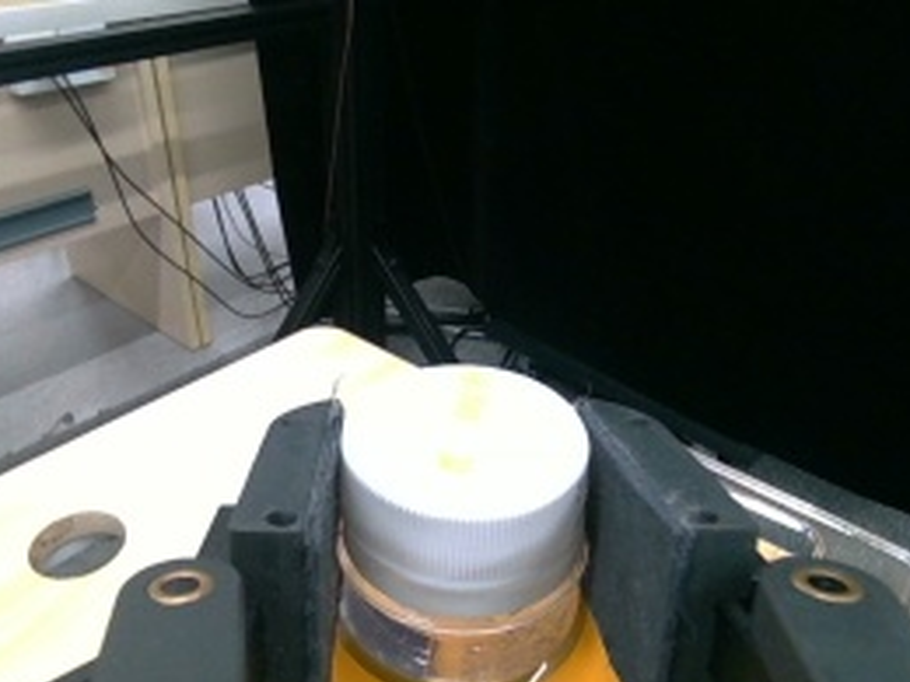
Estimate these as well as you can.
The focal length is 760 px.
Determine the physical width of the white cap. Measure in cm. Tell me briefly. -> I'd put it at 2.8 cm.
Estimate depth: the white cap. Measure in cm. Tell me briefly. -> 9.3 cm or so.
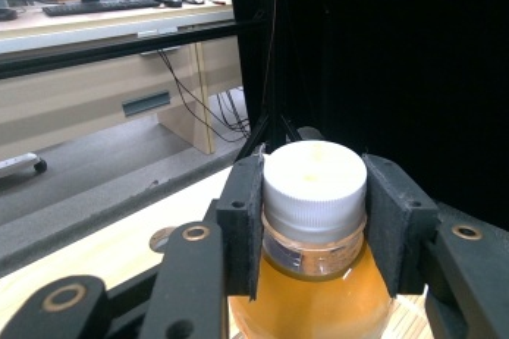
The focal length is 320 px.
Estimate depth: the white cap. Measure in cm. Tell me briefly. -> 9.3 cm or so.
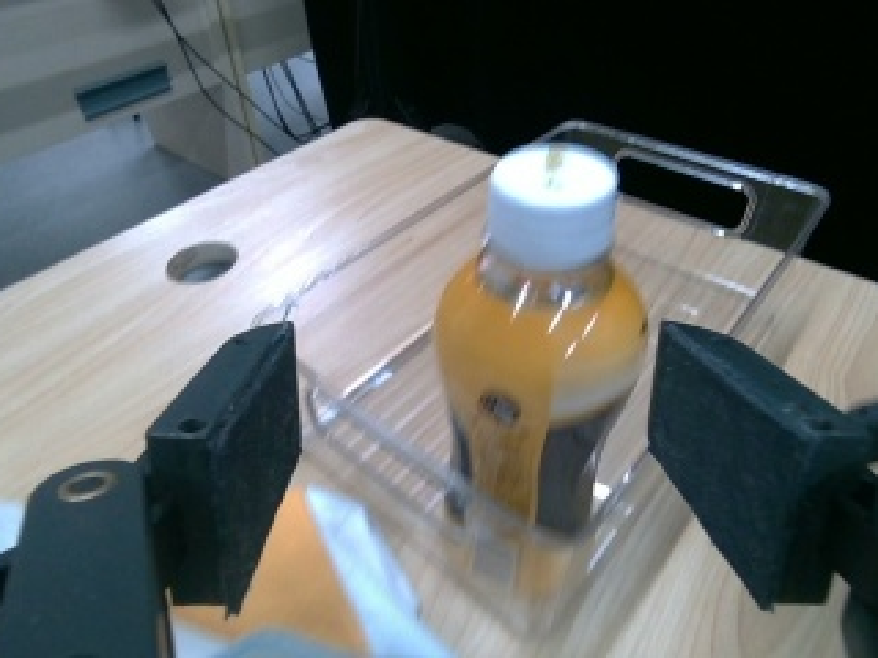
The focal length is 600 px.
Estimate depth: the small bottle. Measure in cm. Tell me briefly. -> 14.5 cm or so.
